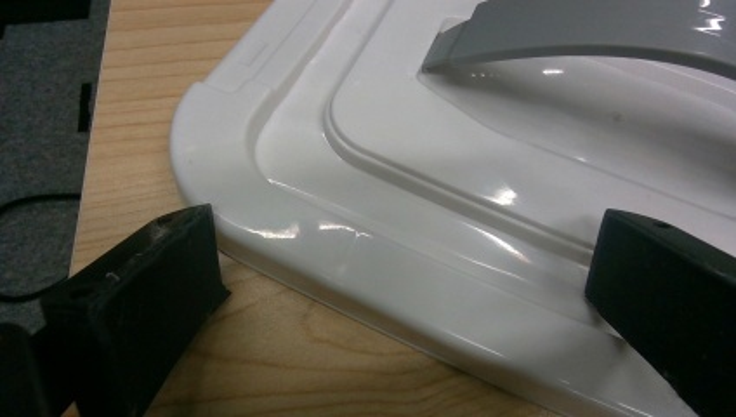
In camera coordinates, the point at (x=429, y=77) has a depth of 12.7 cm.
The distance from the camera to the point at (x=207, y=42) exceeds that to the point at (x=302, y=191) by 3.3 cm.
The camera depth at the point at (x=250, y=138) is 10.9 cm.
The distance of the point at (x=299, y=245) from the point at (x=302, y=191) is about 1.9 cm.
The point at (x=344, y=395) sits 9.2 cm from the camera.
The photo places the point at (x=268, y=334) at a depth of 9.7 cm.
